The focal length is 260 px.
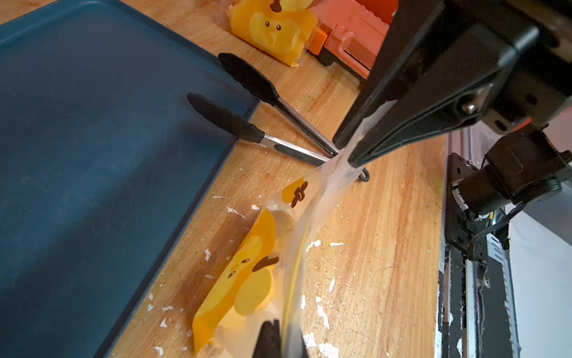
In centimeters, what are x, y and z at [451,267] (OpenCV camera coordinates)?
(23.1, 11.7, 37.0)

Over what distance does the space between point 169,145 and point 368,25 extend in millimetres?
451

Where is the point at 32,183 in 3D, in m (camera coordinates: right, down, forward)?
(-0.220, 0.004, 0.229)

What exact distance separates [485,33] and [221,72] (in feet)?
1.104

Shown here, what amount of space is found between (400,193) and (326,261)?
6.99 inches

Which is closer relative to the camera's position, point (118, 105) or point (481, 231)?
point (118, 105)

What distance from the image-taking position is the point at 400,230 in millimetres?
370

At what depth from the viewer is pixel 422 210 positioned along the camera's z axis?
40.6cm

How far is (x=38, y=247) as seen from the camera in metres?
0.208

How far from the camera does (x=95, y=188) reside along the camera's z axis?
0.806 ft

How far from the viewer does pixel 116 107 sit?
0.969 ft

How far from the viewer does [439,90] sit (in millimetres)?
129

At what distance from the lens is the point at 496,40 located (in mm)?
120

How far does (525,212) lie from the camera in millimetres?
513

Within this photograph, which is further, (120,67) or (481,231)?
(481,231)

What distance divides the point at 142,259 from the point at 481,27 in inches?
10.81

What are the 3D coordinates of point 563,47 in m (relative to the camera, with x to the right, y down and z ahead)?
(0.121, -0.053, 0.117)

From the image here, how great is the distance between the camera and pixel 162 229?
0.250 metres

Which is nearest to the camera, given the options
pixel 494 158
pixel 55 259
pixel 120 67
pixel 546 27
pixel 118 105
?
pixel 546 27

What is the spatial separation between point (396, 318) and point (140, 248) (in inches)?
10.96

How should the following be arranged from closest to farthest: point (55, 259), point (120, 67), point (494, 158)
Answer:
point (55, 259)
point (120, 67)
point (494, 158)

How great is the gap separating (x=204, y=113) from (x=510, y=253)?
513 mm

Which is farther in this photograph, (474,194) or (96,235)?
(474,194)
